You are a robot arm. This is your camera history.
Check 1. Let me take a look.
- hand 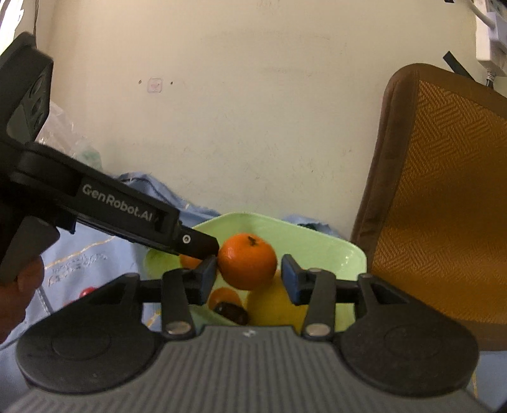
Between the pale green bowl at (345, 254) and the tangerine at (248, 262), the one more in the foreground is the tangerine.
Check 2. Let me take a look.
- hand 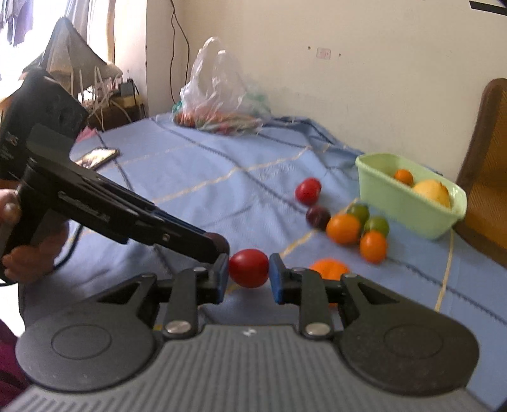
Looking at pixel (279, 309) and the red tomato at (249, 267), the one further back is pixel (279, 309).
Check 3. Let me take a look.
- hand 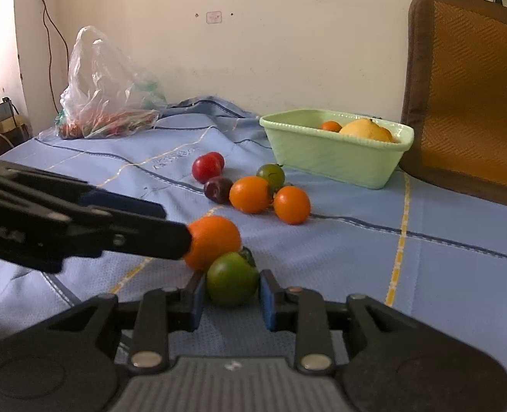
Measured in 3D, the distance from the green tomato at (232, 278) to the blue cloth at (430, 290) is 13 cm.
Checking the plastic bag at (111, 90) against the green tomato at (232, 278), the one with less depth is the green tomato.
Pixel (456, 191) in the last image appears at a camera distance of 28 cm.
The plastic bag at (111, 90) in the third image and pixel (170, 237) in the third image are 48 cm apart.
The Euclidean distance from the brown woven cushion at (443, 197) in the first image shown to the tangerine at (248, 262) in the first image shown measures 25 cm.
